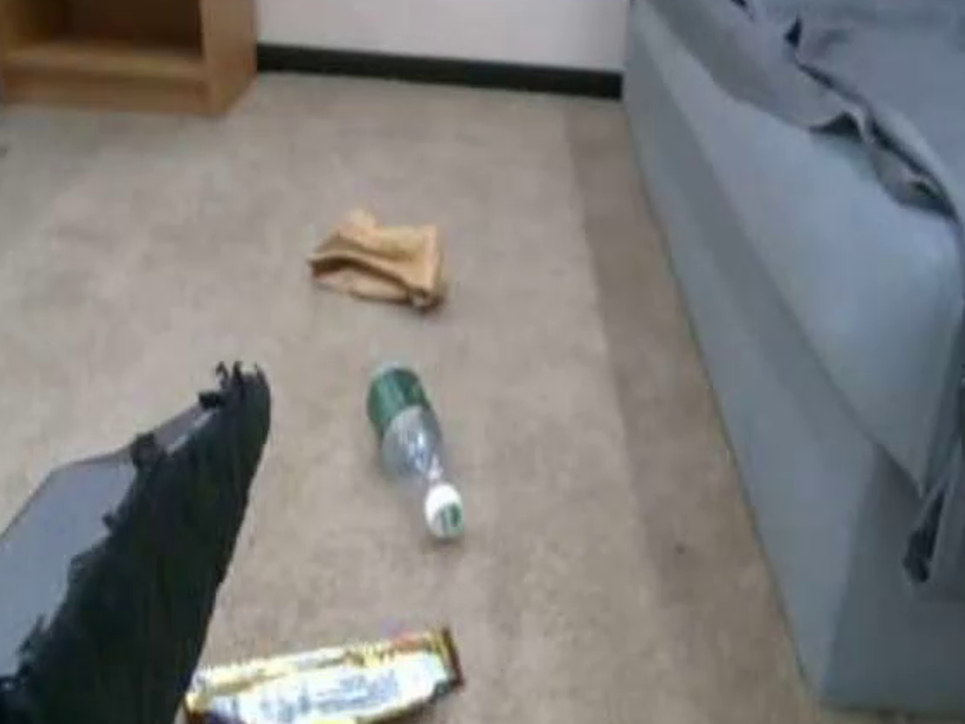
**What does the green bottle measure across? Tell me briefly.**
About 59 mm.

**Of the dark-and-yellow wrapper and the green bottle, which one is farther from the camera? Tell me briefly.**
It's the green bottle.

